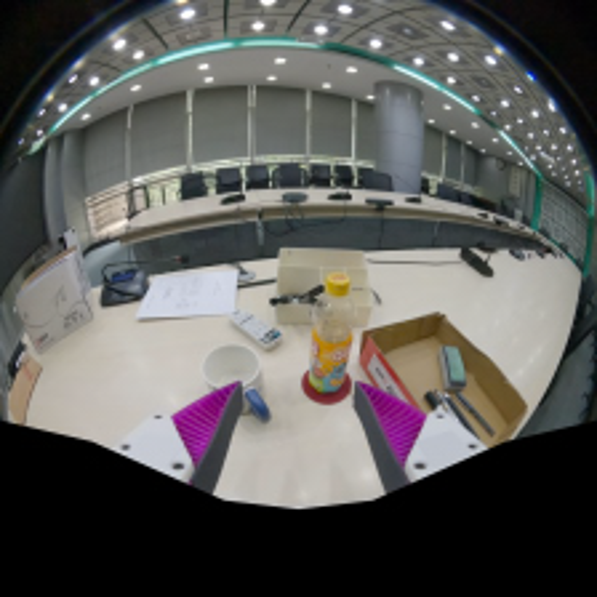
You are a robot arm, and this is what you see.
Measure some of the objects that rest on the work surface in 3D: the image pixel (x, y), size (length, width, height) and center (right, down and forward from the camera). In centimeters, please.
- white mug: [230, 363], [14.1, 8.2, 7.4], [-8.3, 13.9, 35.4] cm
- white remote control: [262, 334], [13.7, 4.7, 2.5], [-9.9, 7.0, 49.9] cm

